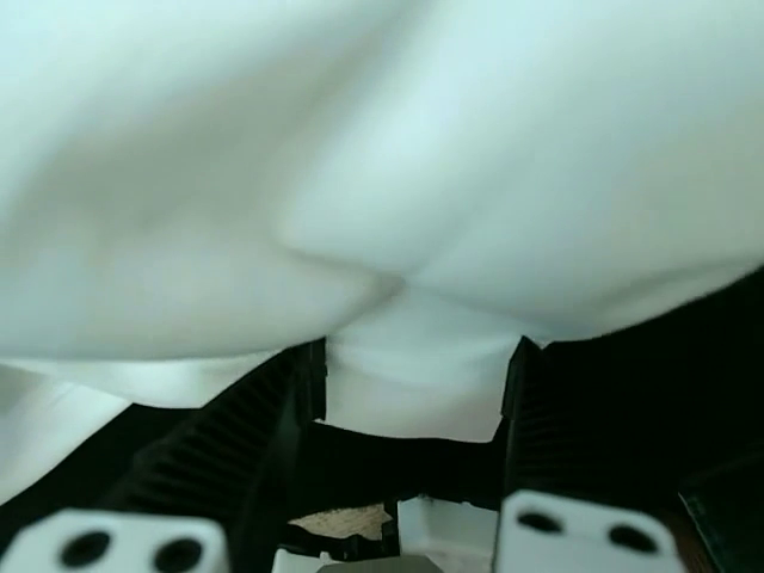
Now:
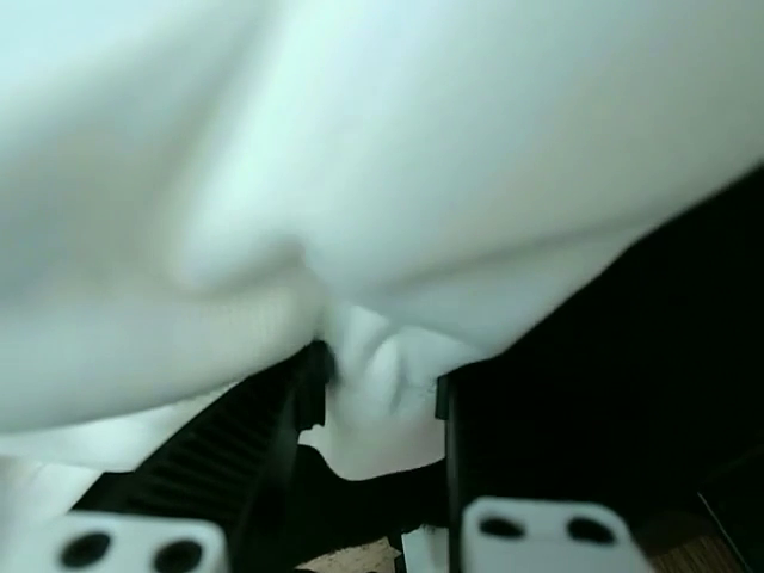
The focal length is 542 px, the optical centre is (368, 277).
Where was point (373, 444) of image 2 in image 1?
[372, 422]
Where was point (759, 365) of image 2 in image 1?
[740, 392]
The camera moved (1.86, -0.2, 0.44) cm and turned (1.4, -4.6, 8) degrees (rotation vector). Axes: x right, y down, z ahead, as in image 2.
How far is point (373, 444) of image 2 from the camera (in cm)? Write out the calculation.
Match in image 1: (372, 422)
Lens distortion: small
Without the rotation = (372, 422) rotated by (-1.4, 4.6, -8) degrees = (437, 432)
Shift in x = 437 - 373 = 64 px
Pixels from centre = 437 - 368 = 69 px
Depth = (focal length · move right - pixels from centre · move ahead) / shift = (542 · 1.86 - 69 · 0.44) / 64 = (1008.12 - 30.36) / 64 = 977.76 / 64 = 15.3 cm
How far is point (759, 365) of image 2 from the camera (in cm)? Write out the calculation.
Match in image 1: (740, 392)
Lens distortion: small
Without the rotation = (740, 392) rotated by (-1.4, 4.6, -8) degrees = (824, 354)
Shift in x = 824 - 759 = 65 px
Pixels from centre = 824 - 368 = 456 px
Depth = (focal length · move right - pixels from centre · move ahead) / shift = (542 · 1.86 - 456 · 0.44) / 65 = (1008.12 - 200.64) / 65 = 807.48 / 65 = 12.4 cm
